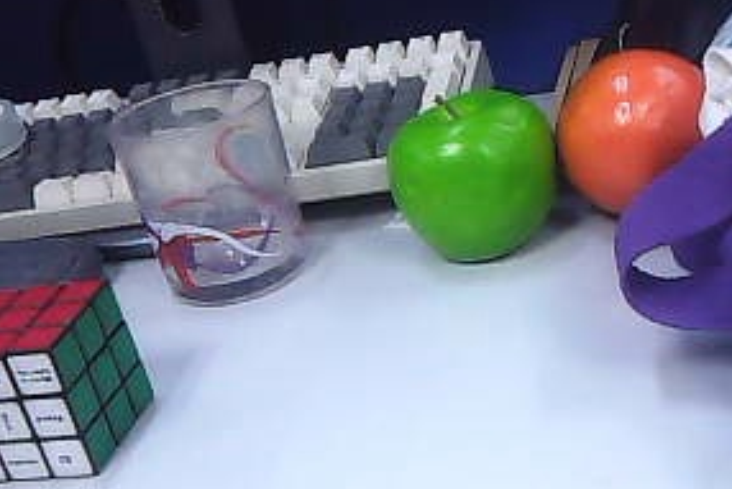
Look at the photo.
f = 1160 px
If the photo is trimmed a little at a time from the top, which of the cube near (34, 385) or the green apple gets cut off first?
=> the green apple
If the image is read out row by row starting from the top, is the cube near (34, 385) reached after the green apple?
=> yes
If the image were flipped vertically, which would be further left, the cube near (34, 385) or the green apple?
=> the cube
